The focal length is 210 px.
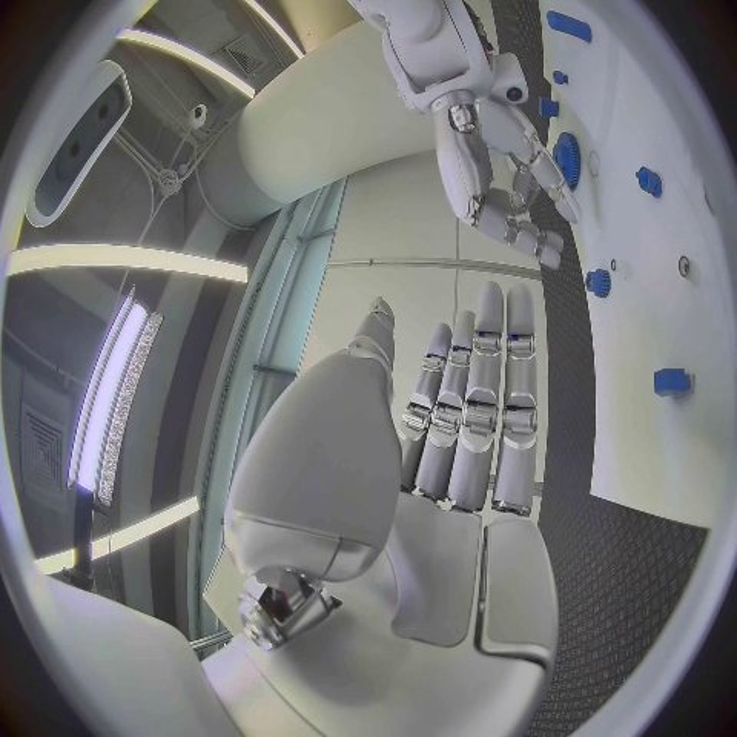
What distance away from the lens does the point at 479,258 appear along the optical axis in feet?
3.17

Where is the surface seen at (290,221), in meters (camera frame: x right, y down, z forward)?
(-0.907, -1.339, 2.004)

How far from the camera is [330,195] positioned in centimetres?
207.7

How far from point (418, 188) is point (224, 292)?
1.83 meters

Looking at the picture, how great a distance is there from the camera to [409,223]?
1.19 metres

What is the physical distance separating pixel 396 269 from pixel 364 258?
25.0cm

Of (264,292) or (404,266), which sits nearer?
(404,266)

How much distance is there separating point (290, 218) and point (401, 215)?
4.808ft

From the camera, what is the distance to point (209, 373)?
1526 mm

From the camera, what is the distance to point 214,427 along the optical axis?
158.0cm

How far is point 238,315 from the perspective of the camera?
160.2 cm

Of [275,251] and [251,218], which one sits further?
[275,251]

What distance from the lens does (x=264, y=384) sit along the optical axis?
1.99 metres

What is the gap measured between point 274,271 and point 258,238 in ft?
1.07

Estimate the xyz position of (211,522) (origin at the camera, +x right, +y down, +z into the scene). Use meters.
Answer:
(-1.660, 1.244, 1.560)

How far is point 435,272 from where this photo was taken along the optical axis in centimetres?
107.2

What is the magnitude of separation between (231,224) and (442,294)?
1930mm

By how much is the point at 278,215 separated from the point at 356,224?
992 millimetres

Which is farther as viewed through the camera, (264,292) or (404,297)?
(264,292)

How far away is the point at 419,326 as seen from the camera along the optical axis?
1065mm

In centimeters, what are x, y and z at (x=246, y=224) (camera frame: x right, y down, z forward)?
(-117.9, -110.3, 156.9)
